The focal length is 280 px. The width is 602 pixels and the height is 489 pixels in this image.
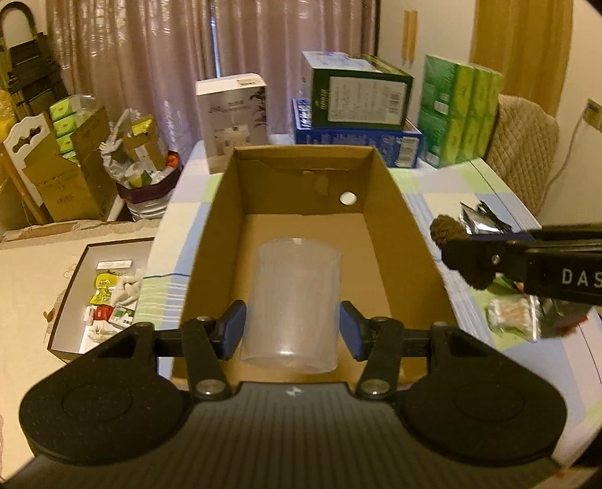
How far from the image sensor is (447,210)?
49.1cm

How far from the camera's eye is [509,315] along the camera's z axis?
29.4 centimetres

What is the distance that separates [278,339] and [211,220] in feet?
0.615

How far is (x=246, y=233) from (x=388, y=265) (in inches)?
8.74

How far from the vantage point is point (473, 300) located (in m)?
0.345

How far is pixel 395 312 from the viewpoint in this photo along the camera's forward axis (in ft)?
1.045

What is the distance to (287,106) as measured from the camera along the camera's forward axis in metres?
1.450

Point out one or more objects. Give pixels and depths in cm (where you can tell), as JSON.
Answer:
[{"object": "open cardboard box", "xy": [395, 211], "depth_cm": 32.0}, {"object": "clear cup", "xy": [295, 301]}, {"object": "desk", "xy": [489, 188], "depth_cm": 55.2}, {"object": "blue box", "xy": [358, 141]}, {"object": "white carton", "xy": [231, 117], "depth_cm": 50.0}, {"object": "green box", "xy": [358, 96], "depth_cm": 48.0}]

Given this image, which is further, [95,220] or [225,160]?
[95,220]

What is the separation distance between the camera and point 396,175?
0.572 metres

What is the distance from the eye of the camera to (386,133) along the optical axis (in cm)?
53.5

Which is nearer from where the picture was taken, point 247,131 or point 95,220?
point 247,131

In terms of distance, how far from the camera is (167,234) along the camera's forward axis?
447 mm

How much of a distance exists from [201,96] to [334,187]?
0.976ft

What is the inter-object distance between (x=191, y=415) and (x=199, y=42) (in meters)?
1.560

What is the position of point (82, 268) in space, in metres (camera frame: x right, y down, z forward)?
(-0.588, 0.084, 0.617)

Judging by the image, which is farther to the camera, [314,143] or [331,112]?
[314,143]

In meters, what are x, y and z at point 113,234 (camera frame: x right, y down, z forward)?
(-0.630, -0.014, 0.835)
